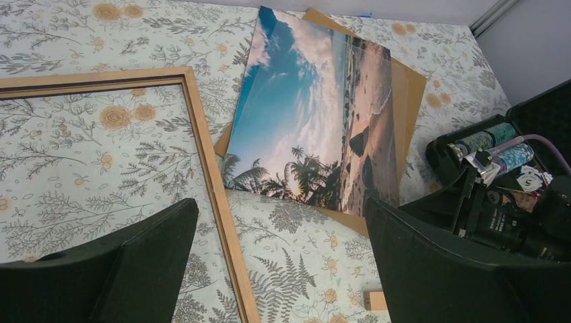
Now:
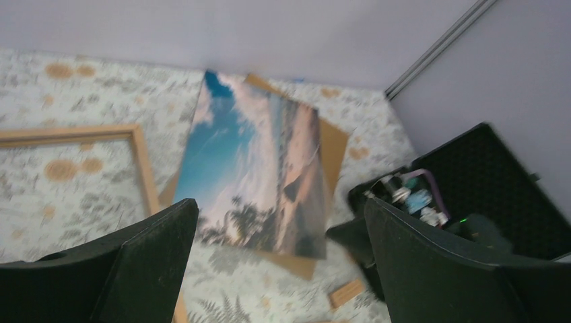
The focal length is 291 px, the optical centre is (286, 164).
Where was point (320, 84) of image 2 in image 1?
[391, 19]
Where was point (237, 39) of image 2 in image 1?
out of view
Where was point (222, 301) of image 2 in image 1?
[285, 261]
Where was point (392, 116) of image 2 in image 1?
[479, 56]
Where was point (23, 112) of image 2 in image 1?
[76, 57]
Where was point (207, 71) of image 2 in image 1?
[261, 8]
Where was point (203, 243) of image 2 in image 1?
[263, 196]
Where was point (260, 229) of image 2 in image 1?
[323, 185]
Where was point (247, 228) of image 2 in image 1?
[309, 183]
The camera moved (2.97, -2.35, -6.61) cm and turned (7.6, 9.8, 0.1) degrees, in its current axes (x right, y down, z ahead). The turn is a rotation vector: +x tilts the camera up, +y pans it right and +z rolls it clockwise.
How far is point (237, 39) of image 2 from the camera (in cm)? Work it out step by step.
In image 1: out of view, so can't triangulate
Depth by eye ≈ 62.1 cm
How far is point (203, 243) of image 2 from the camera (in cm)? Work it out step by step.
In image 1: (263, 196)
Lens distortion: small
Corrected for the turn = (263, 196) rotated by (-7.6, -9.8, -0.1) degrees = (211, 238)
Parallax in x = 211 − 203 = 8 px, too small to triangulate
Depth by eye ≈ 47.9 cm
